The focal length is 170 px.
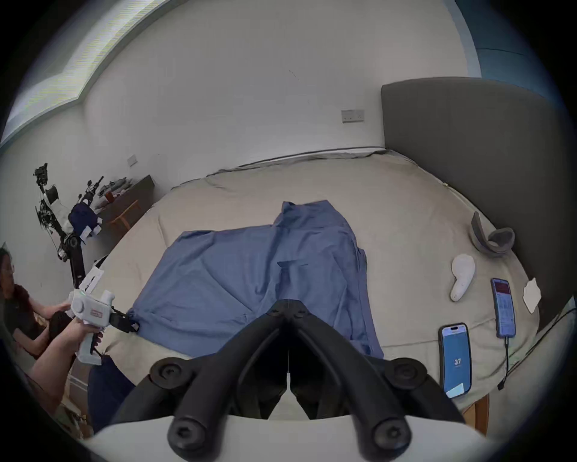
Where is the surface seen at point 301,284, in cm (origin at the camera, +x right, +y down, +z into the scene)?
(2.9, 11.9, 37.2)

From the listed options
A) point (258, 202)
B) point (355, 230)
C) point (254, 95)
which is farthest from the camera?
point (254, 95)

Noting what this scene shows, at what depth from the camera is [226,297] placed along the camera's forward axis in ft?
1.24

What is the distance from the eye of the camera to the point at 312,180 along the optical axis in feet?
2.60

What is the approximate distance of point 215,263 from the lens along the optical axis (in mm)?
475

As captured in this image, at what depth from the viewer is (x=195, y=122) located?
1.10 metres

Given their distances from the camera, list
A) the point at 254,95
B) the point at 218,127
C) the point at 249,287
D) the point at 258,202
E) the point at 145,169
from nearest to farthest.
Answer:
1. the point at 249,287
2. the point at 258,202
3. the point at 254,95
4. the point at 218,127
5. the point at 145,169

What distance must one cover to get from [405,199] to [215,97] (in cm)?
142.8

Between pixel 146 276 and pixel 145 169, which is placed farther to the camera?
pixel 145 169

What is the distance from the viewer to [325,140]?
1195 mm

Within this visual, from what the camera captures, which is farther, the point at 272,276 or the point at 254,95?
the point at 254,95

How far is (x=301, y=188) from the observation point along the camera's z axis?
2.450 ft

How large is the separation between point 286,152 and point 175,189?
108.2 centimetres

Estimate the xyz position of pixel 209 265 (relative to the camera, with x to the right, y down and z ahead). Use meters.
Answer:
(-0.237, 0.102, 0.474)

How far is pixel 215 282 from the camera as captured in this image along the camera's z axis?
41.9 centimetres

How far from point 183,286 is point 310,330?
48.8cm

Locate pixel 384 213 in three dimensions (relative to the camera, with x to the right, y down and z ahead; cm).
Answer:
(31.3, -5.9, 49.9)

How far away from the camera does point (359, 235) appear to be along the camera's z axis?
1.473 ft

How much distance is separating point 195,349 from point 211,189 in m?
0.99

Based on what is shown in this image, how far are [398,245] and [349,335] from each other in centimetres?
26.5

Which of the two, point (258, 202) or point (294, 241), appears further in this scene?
point (258, 202)

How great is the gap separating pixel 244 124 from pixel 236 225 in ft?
3.17

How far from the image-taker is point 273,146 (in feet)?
4.10
